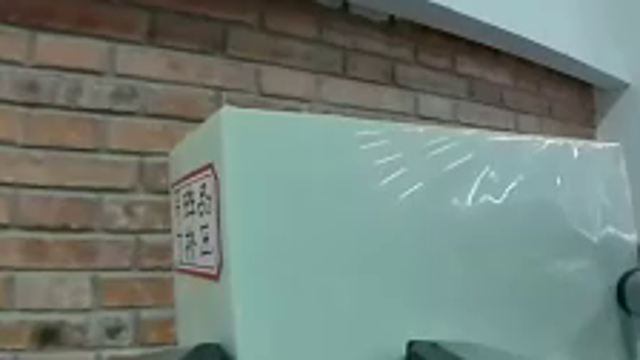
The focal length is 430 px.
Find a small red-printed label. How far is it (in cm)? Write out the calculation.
Position in the image: (192, 195)
Edges: (197, 170), (197, 275)
Span in the image = 275 - 170 = 105 px
True span ≈ 3.0 cm
Depth = focal length * true span / span in the image = 430 * 3.0 / 105 = 12.3 cm
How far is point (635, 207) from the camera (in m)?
1.159
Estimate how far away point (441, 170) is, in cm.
13.0
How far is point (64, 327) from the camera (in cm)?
54.2
